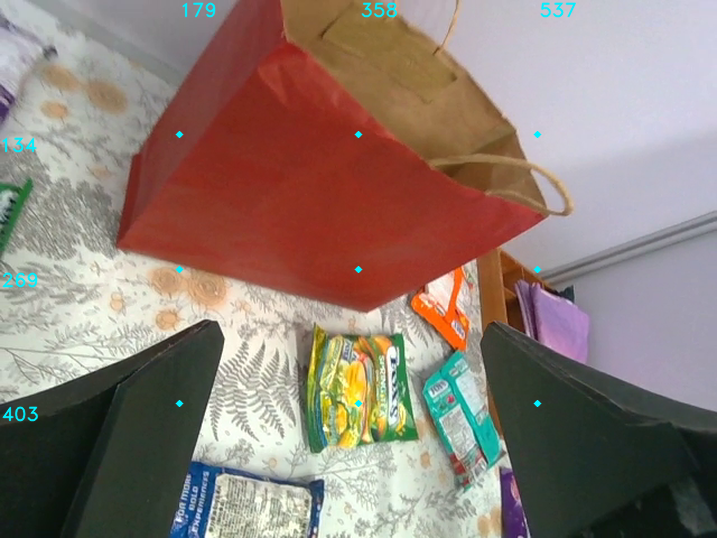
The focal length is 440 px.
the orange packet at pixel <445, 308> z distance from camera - 685 millimetres
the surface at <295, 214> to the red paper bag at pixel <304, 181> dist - 43 millimetres
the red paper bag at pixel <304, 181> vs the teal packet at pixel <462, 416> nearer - the red paper bag
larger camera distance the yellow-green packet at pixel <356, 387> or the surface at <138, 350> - the yellow-green packet at pixel <356, 387>
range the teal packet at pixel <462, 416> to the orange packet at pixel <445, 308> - 163 millimetres
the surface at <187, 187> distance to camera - 320 millimetres
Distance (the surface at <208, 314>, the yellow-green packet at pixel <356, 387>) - 181 millimetres
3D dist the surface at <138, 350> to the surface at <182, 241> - 103 millimetres
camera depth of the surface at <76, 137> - 406 millimetres
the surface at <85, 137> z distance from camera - 412 millimetres
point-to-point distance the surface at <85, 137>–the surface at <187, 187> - 177 millimetres
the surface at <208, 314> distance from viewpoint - 438 millimetres
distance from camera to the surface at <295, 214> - 347 millimetres
